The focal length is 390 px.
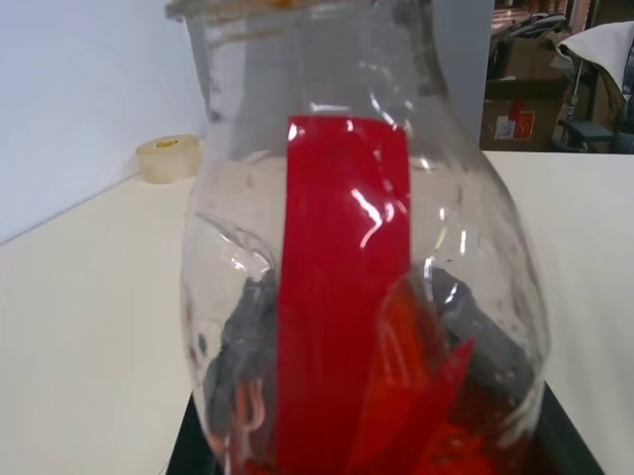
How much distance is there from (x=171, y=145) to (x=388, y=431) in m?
0.673

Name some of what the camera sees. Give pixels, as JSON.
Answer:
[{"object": "bottle", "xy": [363, 297]}]

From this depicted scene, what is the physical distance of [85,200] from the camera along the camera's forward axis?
619 millimetres

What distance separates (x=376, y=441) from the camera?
5.5 cm

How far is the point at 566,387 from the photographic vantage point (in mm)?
249

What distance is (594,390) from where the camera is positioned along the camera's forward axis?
9.69 inches

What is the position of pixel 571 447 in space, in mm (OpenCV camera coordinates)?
(42, 35, 64)

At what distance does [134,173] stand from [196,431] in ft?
2.335

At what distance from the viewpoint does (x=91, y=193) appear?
0.621 m

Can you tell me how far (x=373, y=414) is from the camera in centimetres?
5.7

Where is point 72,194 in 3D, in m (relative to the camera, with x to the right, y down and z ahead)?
(-0.374, -0.069, 0.592)

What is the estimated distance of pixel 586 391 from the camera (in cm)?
24.6

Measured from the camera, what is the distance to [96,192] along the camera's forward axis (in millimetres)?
629

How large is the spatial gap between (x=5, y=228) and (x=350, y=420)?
0.619m
